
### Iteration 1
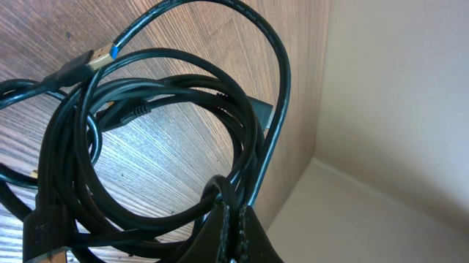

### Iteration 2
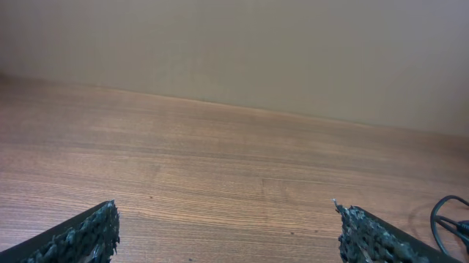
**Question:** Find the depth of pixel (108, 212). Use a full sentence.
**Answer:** Relative to the camera, pixel (108, 212) sits at a depth of 8.7 cm.

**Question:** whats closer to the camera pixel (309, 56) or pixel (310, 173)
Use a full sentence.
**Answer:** When pixel (309, 56) and pixel (310, 173) are compared by distance to the camera, the closer is pixel (310, 173).

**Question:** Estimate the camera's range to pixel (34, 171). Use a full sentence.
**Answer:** The scene depth at pixel (34, 171) is 32.1 cm.

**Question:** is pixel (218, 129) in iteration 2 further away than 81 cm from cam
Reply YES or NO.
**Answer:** NO

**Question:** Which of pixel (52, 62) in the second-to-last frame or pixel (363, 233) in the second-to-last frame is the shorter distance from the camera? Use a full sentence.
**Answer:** Between pixel (52, 62) in the second-to-last frame and pixel (363, 233) in the second-to-last frame, the one more in the foreground is pixel (52, 62) in the second-to-last frame.

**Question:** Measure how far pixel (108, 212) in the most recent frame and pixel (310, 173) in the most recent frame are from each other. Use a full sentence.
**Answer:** The distance of pixel (108, 212) in the most recent frame from pixel (310, 173) in the most recent frame is about 37.8 cm.

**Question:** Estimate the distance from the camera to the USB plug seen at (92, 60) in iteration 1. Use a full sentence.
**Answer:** From the lens, the USB plug seen at (92, 60) in iteration 1 is about 12.4 cm away.

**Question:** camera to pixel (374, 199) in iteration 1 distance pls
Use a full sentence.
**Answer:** Pixel (374, 199) in iteration 1 lies at roughly 99.0 cm from the camera.

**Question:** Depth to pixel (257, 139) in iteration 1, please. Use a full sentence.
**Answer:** The distance from the camera to pixel (257, 139) in iteration 1 is 13.1 cm.

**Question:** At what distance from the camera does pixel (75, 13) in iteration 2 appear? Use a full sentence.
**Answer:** Measured from the camera, pixel (75, 13) in iteration 2 is 51.7 cm away.

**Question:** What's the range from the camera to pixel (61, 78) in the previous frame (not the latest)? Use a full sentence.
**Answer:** The camera is separated from pixel (61, 78) in the previous frame (not the latest) by 12.7 cm.

